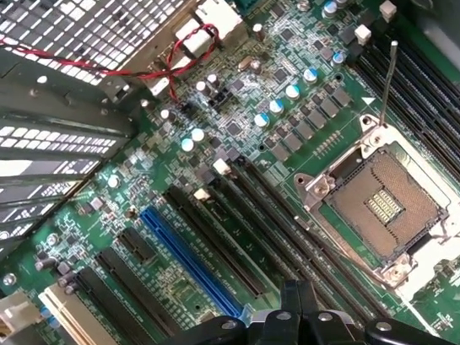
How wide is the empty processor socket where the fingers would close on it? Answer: Roughly 59 mm.
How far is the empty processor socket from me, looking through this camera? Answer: Roughly 211 mm.
